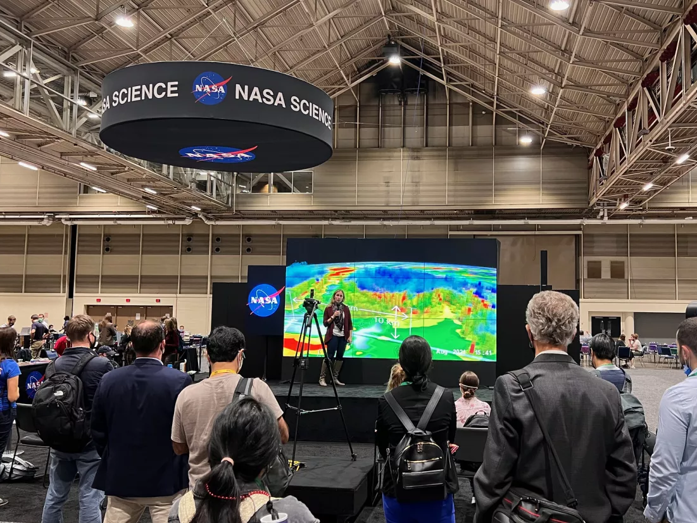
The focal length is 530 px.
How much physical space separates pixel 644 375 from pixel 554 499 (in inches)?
569

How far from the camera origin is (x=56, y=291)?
73.5 ft

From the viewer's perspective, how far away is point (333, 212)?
1927 centimetres

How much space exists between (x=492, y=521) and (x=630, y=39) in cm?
1073

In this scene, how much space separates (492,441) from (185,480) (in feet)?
5.76

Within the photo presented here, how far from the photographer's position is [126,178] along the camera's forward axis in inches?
610

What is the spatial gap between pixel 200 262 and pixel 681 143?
1707 cm

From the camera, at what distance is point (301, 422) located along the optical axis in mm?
7182

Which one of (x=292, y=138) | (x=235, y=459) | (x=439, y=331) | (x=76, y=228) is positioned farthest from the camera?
(x=76, y=228)

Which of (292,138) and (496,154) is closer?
(292,138)

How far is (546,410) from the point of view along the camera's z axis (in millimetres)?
1635

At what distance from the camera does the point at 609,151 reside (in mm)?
14612

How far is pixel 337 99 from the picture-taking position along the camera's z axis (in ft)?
63.4

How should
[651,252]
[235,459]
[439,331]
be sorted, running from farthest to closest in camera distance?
[651,252] → [439,331] → [235,459]

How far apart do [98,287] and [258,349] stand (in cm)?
1527

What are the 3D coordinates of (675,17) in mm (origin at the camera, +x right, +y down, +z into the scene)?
(5760, -4299, 8858)

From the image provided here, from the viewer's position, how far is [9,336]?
4.72 metres

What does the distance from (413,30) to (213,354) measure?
14.7 m

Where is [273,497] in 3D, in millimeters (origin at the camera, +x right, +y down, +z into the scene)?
(-219, 699, 1586)

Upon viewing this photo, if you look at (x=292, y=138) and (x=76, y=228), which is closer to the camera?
(x=292, y=138)

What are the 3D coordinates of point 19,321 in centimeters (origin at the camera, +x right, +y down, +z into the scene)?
(-1319, 244, 2237)

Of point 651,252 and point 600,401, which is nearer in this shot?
point 600,401

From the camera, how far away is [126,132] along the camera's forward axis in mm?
5159
